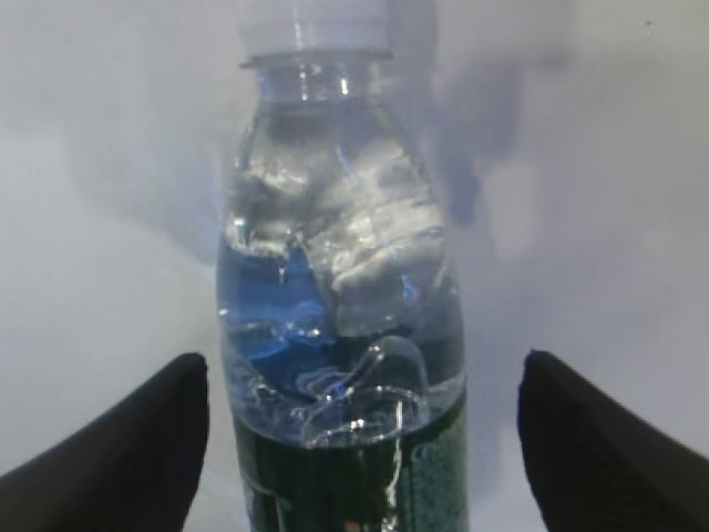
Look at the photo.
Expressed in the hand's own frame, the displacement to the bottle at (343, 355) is 5 mm to the left, 10 mm up and 1 mm back.
